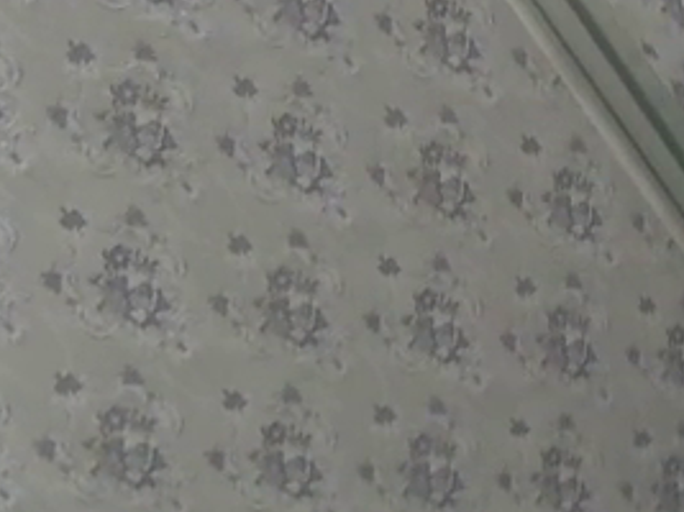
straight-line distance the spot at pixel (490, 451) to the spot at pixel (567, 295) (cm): 10.7
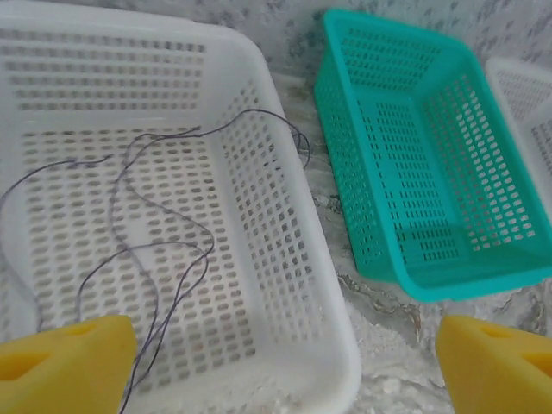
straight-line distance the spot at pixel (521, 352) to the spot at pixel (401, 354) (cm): 36.2
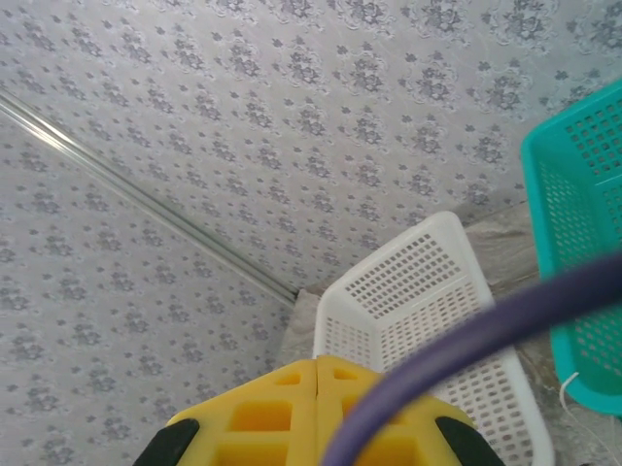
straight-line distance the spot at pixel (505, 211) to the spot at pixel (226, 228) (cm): 56.5
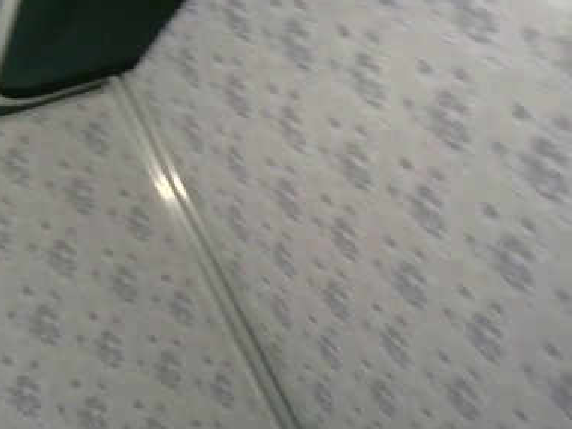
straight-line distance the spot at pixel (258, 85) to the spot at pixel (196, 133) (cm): 14.9
